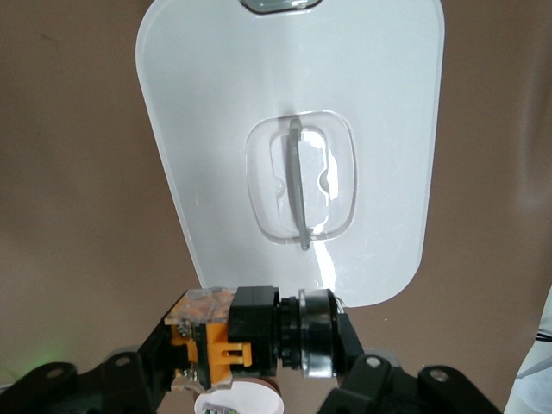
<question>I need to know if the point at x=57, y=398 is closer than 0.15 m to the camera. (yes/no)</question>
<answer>Yes</answer>
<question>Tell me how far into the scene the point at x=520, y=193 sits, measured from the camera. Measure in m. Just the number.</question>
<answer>0.485</answer>
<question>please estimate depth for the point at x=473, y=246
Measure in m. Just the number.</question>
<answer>0.528</answer>
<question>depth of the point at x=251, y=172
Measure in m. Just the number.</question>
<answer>0.293</answer>
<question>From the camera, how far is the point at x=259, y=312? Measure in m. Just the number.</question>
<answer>0.124</answer>
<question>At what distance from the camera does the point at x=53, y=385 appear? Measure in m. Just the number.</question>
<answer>0.097</answer>
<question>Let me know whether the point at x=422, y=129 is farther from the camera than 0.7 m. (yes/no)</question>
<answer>No</answer>
